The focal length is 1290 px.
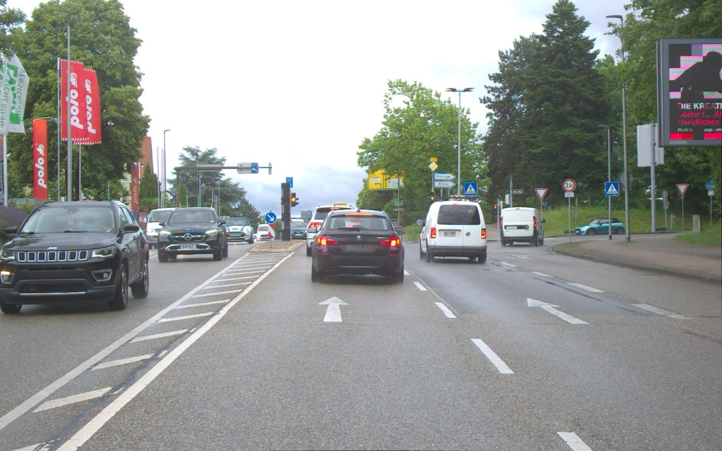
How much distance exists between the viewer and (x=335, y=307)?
1968cm

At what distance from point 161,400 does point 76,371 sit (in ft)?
7.47

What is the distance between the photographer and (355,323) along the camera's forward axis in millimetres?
16739

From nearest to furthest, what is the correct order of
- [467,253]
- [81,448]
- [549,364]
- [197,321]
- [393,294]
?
[81,448]
[549,364]
[197,321]
[393,294]
[467,253]

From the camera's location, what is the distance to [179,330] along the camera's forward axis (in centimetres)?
1585

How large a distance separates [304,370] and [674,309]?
9510mm

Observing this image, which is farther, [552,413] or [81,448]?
[552,413]

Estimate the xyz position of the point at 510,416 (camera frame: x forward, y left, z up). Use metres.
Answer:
(9.40, -1.11, -1.42)

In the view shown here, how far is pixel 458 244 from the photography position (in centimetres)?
3647

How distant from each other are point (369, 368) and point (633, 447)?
4164mm

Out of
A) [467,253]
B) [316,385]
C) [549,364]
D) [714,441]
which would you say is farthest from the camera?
[467,253]

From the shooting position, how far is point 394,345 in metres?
14.1

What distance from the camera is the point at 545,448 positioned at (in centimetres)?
827

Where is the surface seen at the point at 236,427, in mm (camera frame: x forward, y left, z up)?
(8892, 841, -1419)

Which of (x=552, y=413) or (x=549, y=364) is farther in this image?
(x=549, y=364)

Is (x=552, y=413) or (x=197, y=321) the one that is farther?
(x=197, y=321)

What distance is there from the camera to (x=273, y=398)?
1024 centimetres

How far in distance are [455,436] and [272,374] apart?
3250 millimetres

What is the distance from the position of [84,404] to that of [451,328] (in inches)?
286

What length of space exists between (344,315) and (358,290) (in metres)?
5.78

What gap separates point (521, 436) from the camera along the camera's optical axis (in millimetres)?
8656

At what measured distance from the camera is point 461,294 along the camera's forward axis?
2307 centimetres

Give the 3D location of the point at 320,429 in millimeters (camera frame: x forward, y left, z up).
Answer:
(8837, 263, -1419)
